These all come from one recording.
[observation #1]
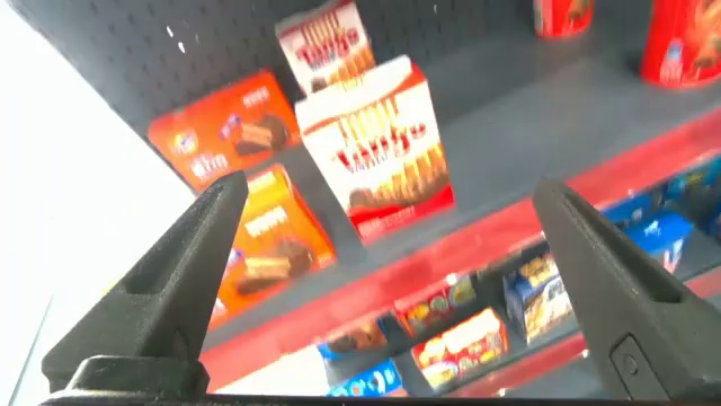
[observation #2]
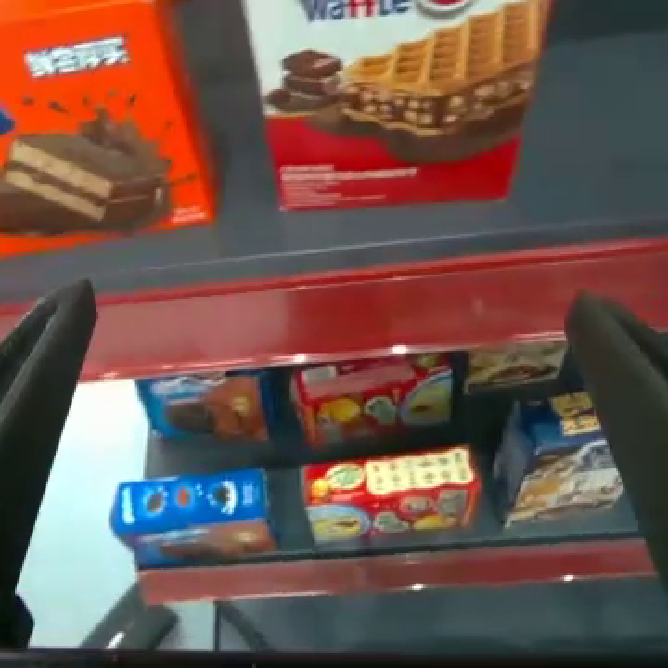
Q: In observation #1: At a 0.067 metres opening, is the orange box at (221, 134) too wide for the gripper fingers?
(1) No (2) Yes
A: 2
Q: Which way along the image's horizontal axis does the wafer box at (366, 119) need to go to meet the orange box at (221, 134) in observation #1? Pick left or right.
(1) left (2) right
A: 1
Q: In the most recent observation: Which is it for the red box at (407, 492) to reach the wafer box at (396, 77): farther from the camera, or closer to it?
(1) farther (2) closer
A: 2
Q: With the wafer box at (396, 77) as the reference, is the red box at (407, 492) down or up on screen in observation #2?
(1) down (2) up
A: 1
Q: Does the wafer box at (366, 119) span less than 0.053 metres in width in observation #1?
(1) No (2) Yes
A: 1
